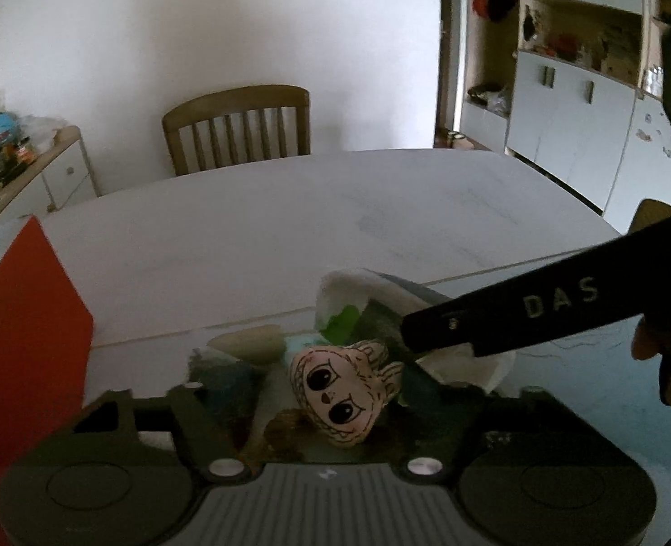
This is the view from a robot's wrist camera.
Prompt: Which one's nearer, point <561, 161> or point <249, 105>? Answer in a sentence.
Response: The nearer one is point <249, 105>.

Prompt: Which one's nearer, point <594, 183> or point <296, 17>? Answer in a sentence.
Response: The nearer one is point <296, 17>.

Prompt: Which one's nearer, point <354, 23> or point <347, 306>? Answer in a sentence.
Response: The nearer one is point <347, 306>.

